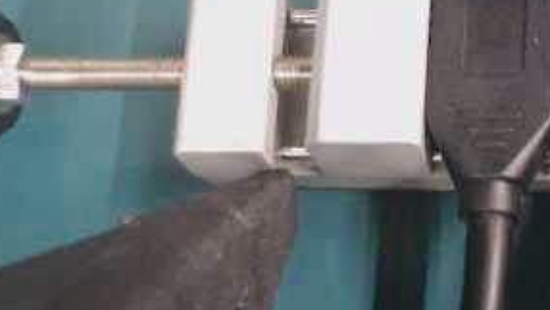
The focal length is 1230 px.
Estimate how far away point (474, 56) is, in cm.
14.9
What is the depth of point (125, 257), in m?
0.093
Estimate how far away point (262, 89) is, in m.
0.158
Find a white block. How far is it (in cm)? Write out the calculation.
Position in the image: (370, 52)
Edges: (314, 70), (426, 71)
Apparent span = √((426 − 314)² + (71 − 70)²) = 112 px
True span ≈ 1.4 cm
Depth = focal length × true span ÷ apparent span = 1230 × 1.4 ÷ 112 = 15.4 cm
